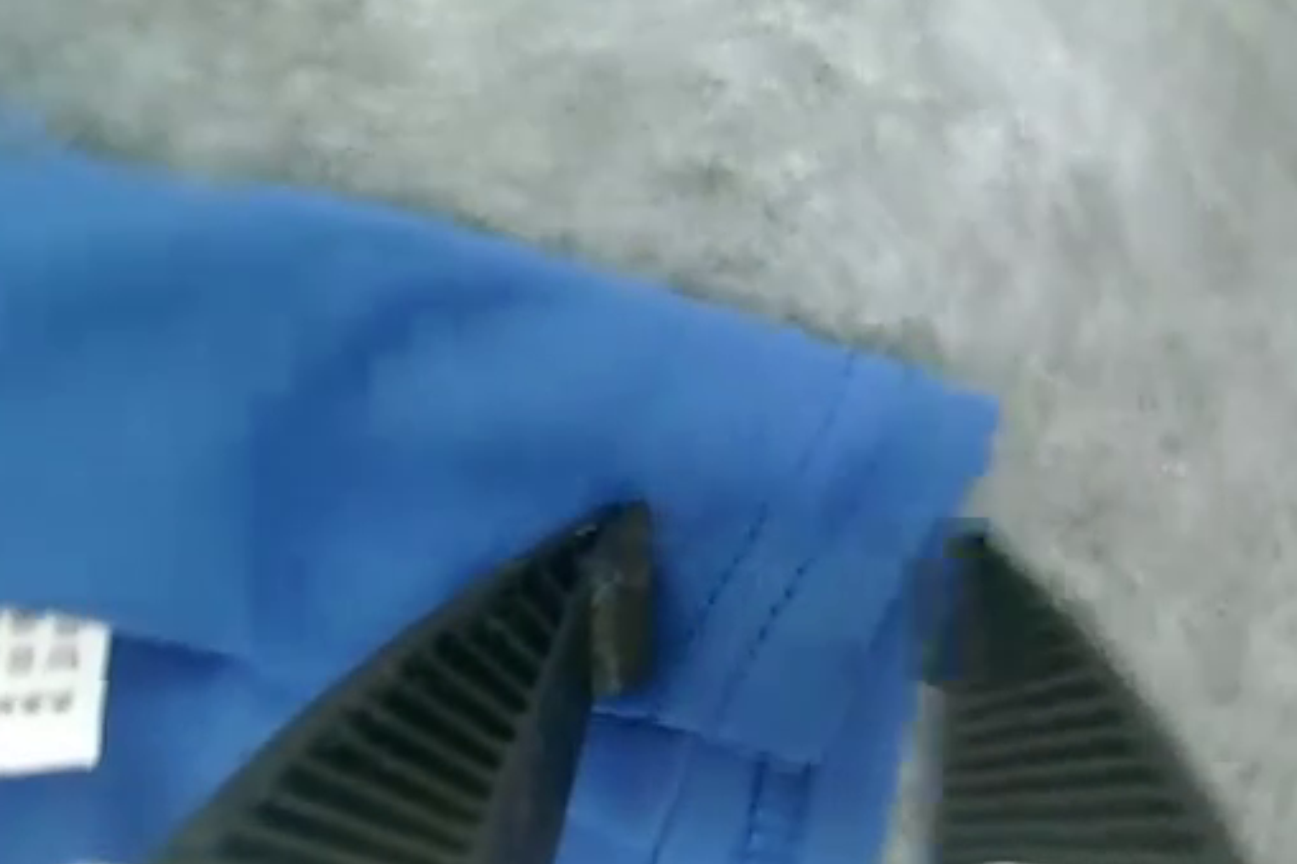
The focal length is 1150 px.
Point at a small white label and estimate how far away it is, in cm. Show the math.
Position in the image: (8, 694)
Opposite edges: (7, 777), (20, 612)
Apparent size = sqrt((20 - 7)^2 + (777 - 612)^2) = 166 px
Real size ≈ 1.5 cm
Distance from the camera = focal length * real size / apparent size = 1150 * 1.5 / 166 = 10.4 cm
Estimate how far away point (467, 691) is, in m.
0.098
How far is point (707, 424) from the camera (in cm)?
11.6
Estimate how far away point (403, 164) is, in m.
0.114
